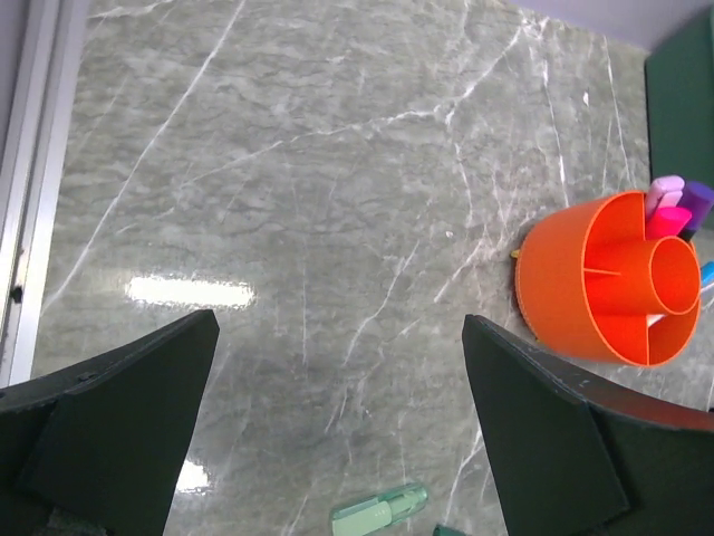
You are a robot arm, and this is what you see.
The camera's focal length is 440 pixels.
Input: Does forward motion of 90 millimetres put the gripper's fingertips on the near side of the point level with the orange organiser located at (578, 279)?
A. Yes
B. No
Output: A.
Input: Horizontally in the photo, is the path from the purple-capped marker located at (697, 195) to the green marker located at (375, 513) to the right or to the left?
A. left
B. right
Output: A.
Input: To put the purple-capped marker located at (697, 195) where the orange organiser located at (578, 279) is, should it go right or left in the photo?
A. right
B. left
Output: B.
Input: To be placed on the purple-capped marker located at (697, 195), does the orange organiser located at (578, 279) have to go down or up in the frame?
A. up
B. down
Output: A.
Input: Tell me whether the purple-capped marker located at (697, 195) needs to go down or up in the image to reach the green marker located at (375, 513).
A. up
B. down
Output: B.
